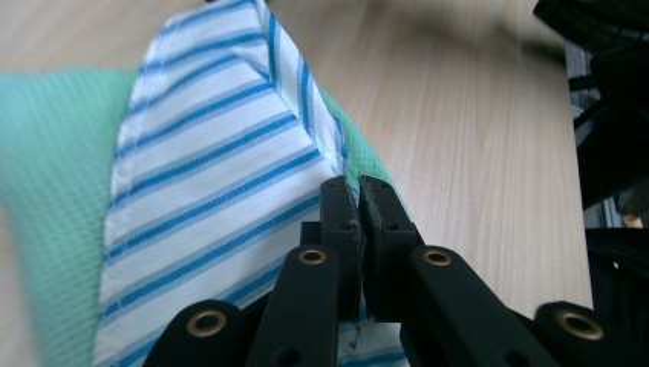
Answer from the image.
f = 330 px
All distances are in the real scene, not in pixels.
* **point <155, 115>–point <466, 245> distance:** 6.0 inches.
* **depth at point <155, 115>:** 5.3 inches.
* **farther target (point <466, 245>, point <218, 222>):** Point <466, 245>.
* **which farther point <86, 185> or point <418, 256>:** Point <86, 185>.
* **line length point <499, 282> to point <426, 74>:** 4.9 inches.
